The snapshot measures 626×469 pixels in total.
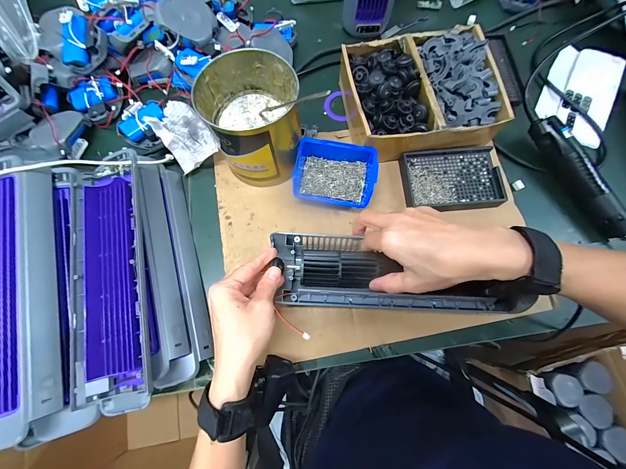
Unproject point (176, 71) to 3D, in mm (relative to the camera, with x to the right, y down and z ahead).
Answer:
(-217, -259, 423)

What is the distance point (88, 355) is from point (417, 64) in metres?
0.541

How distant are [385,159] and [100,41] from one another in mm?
457

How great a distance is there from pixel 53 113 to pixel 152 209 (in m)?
0.256

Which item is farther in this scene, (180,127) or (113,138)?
(113,138)

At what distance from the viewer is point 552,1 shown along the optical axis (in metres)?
0.502

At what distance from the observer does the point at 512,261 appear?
21.3 cm

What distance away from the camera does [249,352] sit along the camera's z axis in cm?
24.3

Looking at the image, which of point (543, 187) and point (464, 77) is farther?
point (543, 187)

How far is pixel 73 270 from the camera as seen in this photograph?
0.982 feet

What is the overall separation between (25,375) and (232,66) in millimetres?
397

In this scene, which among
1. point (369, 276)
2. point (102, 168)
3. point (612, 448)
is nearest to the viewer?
point (369, 276)

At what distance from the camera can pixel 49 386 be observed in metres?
0.261

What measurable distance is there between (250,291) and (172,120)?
0.849 ft

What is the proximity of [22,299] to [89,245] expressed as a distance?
0.074 meters

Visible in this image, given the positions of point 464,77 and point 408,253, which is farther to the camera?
point 464,77

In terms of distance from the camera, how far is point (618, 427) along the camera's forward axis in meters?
0.682

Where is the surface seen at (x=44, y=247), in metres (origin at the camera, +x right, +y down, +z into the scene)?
(-0.298, 0.015, 0.295)

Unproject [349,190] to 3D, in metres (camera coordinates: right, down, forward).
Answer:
(0.054, -0.065, 0.390)

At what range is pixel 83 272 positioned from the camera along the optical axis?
0.975 ft

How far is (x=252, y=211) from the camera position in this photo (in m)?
0.390

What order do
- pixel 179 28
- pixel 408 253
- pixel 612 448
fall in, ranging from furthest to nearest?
1. pixel 612 448
2. pixel 179 28
3. pixel 408 253

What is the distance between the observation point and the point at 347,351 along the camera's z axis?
1.119ft
